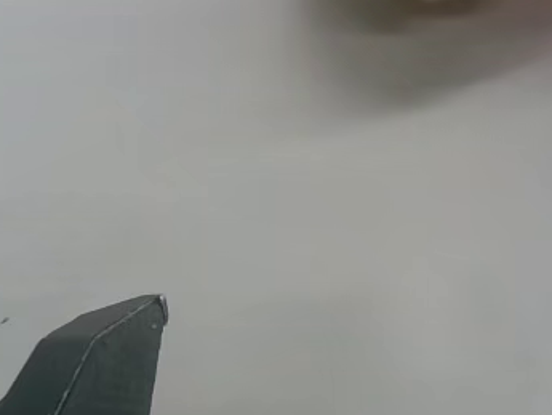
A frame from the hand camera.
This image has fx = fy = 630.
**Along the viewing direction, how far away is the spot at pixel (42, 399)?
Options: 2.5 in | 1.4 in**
2.5 in

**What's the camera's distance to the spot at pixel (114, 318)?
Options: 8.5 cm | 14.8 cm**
8.5 cm

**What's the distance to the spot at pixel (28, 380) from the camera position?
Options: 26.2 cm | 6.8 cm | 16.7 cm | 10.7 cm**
6.8 cm

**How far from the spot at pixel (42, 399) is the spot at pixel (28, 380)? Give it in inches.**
0.2 in

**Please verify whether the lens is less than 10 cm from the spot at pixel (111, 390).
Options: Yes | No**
Yes

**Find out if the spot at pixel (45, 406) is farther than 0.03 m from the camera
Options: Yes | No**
Yes

